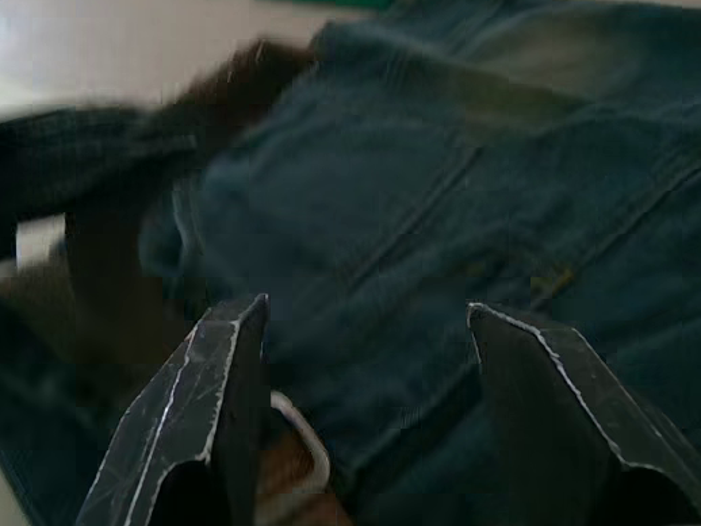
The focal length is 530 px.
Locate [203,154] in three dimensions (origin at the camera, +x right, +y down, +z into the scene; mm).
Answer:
(-49, -36, 175)

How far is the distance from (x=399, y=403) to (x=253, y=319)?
12.3 cm

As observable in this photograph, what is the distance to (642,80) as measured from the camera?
32.5cm

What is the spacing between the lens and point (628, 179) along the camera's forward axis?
265 millimetres

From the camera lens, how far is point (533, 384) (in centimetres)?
7.9

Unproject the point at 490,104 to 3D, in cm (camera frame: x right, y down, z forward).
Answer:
(8.6, -9.7, 32.4)

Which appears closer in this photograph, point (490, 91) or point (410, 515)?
point (410, 515)

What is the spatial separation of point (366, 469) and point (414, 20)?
356 mm

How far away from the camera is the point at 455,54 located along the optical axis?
0.37 meters

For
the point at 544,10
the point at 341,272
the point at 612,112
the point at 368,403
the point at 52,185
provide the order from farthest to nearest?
the point at 544,10, the point at 612,112, the point at 341,272, the point at 368,403, the point at 52,185

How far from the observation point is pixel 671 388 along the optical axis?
0.19 metres

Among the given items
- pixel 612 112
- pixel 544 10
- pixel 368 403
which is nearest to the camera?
pixel 368 403

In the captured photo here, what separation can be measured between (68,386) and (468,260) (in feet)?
0.58

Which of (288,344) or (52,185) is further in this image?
(288,344)

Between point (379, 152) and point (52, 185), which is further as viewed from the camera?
point (379, 152)

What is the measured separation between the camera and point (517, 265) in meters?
0.24

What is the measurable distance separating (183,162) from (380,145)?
0.16 meters

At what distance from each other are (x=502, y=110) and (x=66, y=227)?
0.25 metres

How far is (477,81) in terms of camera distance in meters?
0.34

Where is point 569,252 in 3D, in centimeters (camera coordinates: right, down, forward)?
(9.8, -0.5, 24.0)

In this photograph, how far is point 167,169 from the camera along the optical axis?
174 millimetres

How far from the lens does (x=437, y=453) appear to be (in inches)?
7.22

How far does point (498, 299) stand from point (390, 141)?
133mm
